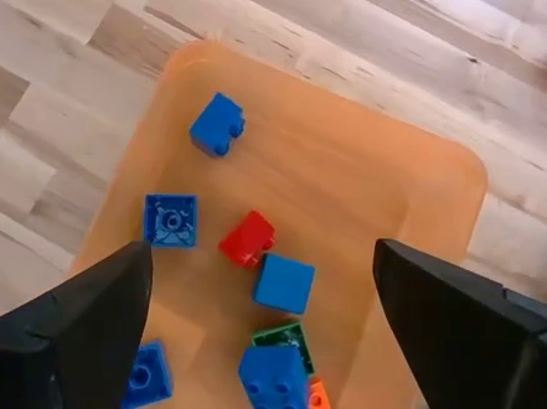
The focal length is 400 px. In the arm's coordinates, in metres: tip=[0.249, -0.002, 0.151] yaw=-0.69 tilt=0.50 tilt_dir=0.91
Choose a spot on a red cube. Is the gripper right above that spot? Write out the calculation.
Red cube: at (247, 238)
Going straight down, the gripper lands at: (249, 249)
Offset right in the picture ~ -0.002 m
Offset up in the picture ~ 0.007 m
Picture right, in the arm's axes = (cos(yaw), sin(yaw)) = (cos(-0.69), sin(-0.69)) = (0.771, -0.637)
Picture up, in the arm's axes = (-sin(yaw), cos(yaw)) = (0.637, 0.771)
Move = offset right * picture right + offset up * picture up = -0.002 * (0.771, -0.637) + 0.007 * (0.637, 0.771) = (0.003, 0.007) m
Target = tip + move = (0.249, -0.002) + (0.003, 0.007) = (0.252, 0.005) m
Distance to move = sqrt(0.003**2 + 0.007**2) = 0.008 m
Lined up (within 0.02 m)? 0.008 < 0.02, so yes
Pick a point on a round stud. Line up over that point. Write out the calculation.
Round stud: at (169, 222)
Going straight down, the gripper lands at: (249, 249)
Offset right in the picture ~ -0.049 m
Offset up in the picture ~ 0.015 m
Picture right, in the arm's axes = (cos(yaw), sin(yaw)) = (cos(-0.69), sin(-0.69)) = (0.771, -0.637)
Picture up, in the arm's axes = (-sin(yaw), cos(yaw)) = (0.637, 0.771)
Move = offset right * picture right + offset up * picture up = -0.049 * (0.771, -0.637) + 0.015 * (0.637, 0.771) = (-0.028, 0.043) m
Target = tip + move = (0.249, -0.002) + (-0.028, 0.043) = (0.221, 0.041) m
Distance to move = sqrt((-0.028)**2 + 0.043**2) = 0.051 m
Lined up before the move (within 0.02 m)? 0.051 >= 0.02, so no
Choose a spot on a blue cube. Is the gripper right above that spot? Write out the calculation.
Blue cube: at (218, 125)
Going straight down, the gripper lands at: (249, 249)
Offset right in the picture ~ -0.020 m
Offset up in the picture ~ 0.077 m
Picture right, in the arm's axes = (cos(yaw), sin(yaw)) = (cos(-0.69), sin(-0.69)) = (0.771, -0.637)
Picture up, in the arm's axes = (-sin(yaw), cos(yaw)) = (0.637, 0.771)
Move = offset right * picture right + offset up * picture up = -0.020 * (0.771, -0.637) + 0.077 * (0.637, 0.771) = (0.034, 0.072) m
Target = tip + move = (0.249, -0.002) + (0.034, 0.072) = (0.283, 0.070) m
Distance to move = sqrt(0.034**2 + 0.072**2) = 0.080 m
Lined up (within 0.02 m)? 0.080 >= 0.02, so no
